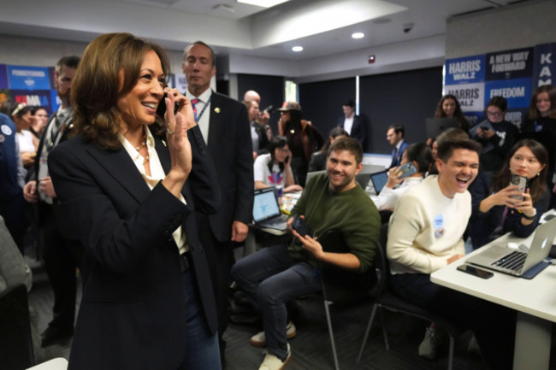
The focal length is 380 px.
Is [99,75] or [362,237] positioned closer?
[99,75]

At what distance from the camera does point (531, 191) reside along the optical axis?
2512 mm

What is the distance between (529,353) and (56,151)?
1.84 m

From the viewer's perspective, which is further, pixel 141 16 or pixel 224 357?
pixel 141 16

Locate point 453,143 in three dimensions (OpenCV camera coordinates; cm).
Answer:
(97, -23, 212)

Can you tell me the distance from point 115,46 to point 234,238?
1.35 m

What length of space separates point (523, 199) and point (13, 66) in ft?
21.4

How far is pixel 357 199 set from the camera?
7.22 ft

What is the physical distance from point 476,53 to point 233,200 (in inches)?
172

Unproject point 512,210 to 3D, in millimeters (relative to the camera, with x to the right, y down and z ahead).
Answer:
(1409, 154, 2305)

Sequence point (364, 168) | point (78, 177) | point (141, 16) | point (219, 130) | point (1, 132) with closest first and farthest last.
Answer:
point (78, 177) < point (219, 130) < point (1, 132) < point (364, 168) < point (141, 16)

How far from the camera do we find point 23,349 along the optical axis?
1.40m

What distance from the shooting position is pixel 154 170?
3.50ft

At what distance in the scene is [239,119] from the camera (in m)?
2.11

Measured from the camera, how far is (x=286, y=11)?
6172 mm

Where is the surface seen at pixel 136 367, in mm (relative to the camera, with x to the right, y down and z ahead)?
(-363, 469, 984)

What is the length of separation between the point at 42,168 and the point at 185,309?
1.68 metres

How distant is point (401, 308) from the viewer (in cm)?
206

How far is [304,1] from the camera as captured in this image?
577 cm

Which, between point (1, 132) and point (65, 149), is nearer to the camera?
point (65, 149)

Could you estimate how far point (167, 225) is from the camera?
0.87 m

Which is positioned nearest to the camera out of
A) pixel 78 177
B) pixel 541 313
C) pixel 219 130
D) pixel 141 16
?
pixel 78 177

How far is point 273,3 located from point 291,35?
3.22ft
